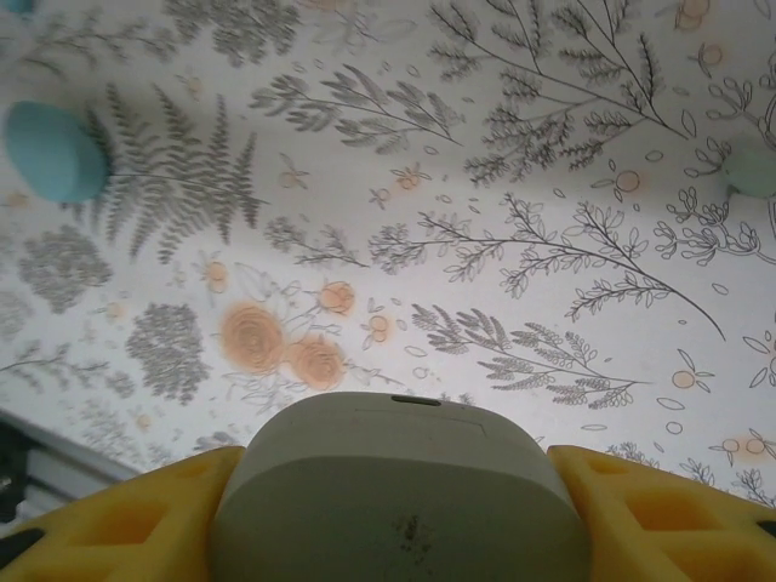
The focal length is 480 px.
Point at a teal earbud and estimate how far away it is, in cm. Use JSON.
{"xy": [49, 150], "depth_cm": 25.3}
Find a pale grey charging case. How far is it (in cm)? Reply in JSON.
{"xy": [400, 486], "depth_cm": 6.5}
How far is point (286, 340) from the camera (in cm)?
25.8
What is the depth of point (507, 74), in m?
0.21
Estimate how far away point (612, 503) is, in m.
0.07
